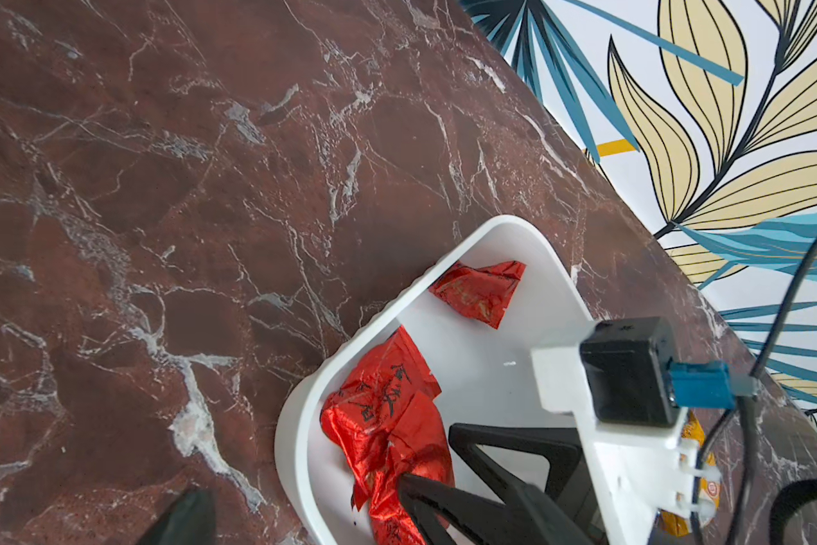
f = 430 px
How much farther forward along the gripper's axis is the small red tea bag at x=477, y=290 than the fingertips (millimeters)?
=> Something like 212 mm.
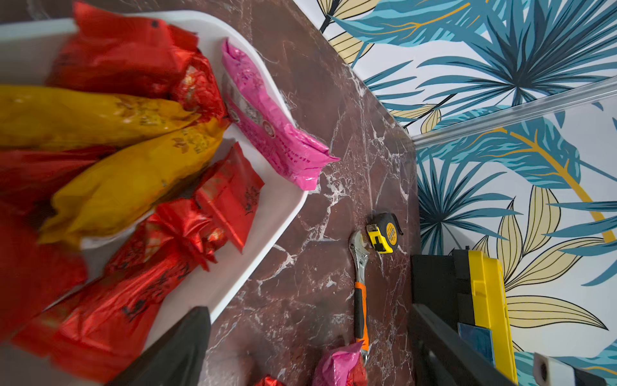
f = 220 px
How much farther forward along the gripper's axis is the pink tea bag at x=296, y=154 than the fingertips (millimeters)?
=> Something like 106 mm.
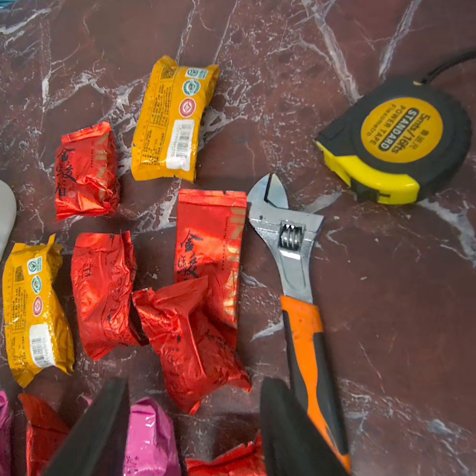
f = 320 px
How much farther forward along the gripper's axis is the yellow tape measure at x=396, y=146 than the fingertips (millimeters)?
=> Something like 125 mm.
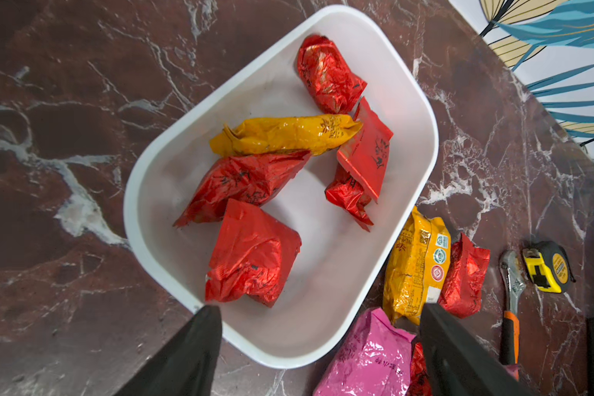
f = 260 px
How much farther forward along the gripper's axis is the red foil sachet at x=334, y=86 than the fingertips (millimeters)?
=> Something like 196 mm.
